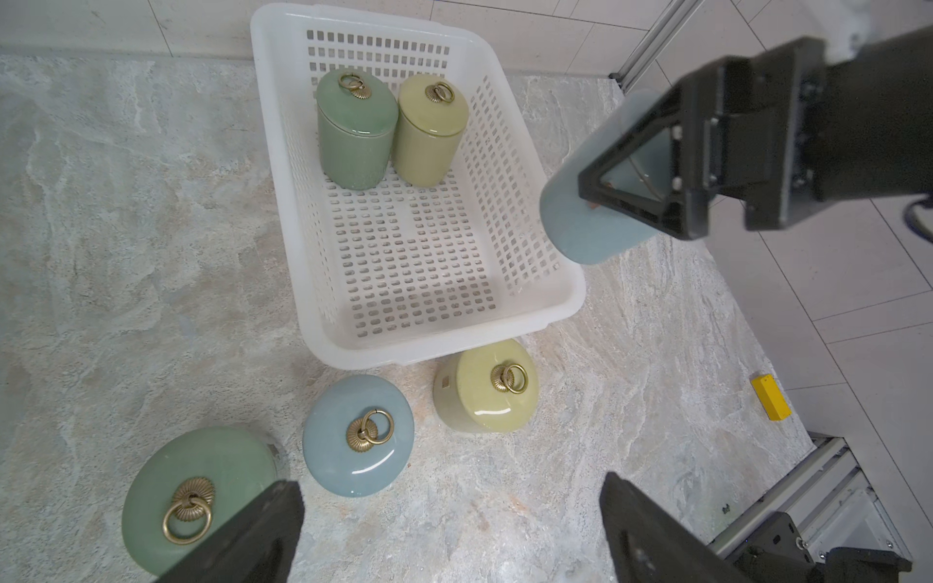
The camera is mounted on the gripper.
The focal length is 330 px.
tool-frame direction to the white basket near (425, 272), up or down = Down.
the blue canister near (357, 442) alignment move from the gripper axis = Left 6.6 centimeters, then down 9.4 centimeters.
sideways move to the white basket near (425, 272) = Left 3.3 centimeters.
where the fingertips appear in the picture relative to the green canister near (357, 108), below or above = Below.
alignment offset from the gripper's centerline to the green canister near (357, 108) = Left 9.3 centimeters, then up 10.4 centimeters.
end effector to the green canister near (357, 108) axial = 30.0 centimeters.
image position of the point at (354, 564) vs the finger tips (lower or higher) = Lower.
